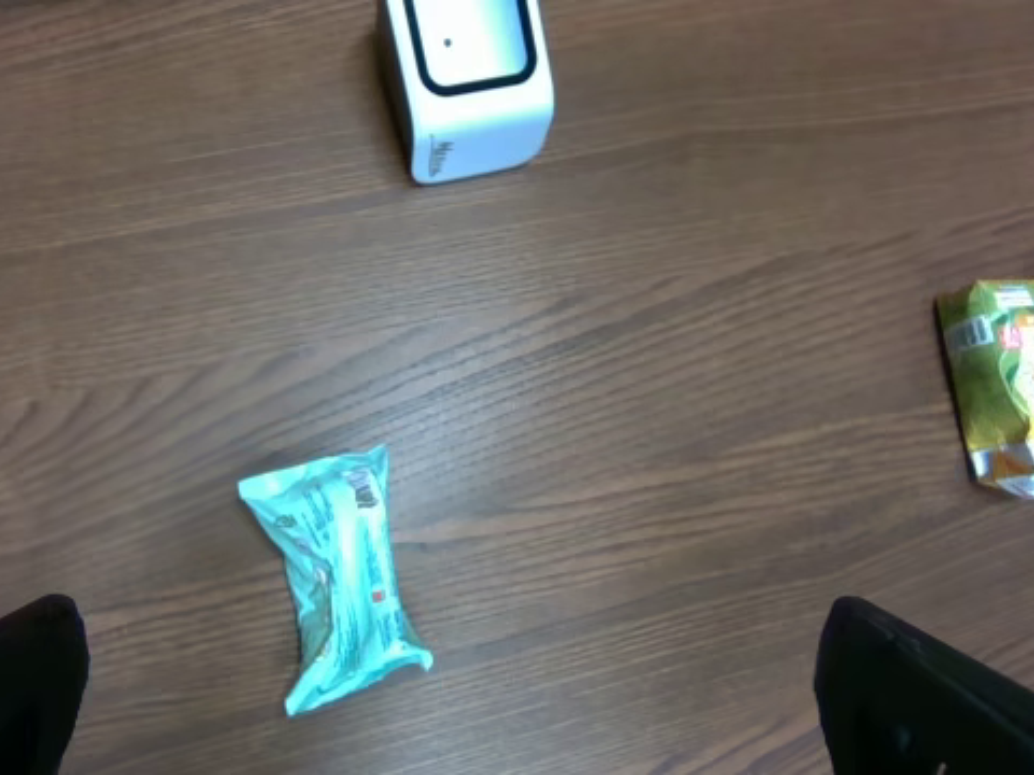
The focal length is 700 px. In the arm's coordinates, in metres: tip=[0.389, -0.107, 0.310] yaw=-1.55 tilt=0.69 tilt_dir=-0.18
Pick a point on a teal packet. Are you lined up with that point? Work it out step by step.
Teal packet: at (319, 502)
Where the gripper would land if lowered straight down: (349, 570)
Gap right in the image ≈ -0.016 m
Gap up in the image ≈ 0.035 m
Image right, in the arm's axes = (cos(yaw), sin(yaw)) = (cos(-1.55), sin(-1.55)) = (0.021, -1.000)
Image up, in the arm's axes = (-sin(yaw), cos(yaw)) = (1.000, 0.021)
Move = gap right × image right + gap up × image up = -0.016 × (0.021, -1.000) + 0.035 × (1.000, 0.021) = (0.035, 0.017) m
Target = tip + move = (0.389, -0.107) + (0.035, 0.017) = (0.424, -0.090) m
Distance to move = √(0.035² + 0.017²) = 0.039 m
Lined up (within 0.02 m)? 0.039 ≥ 0.02, so no
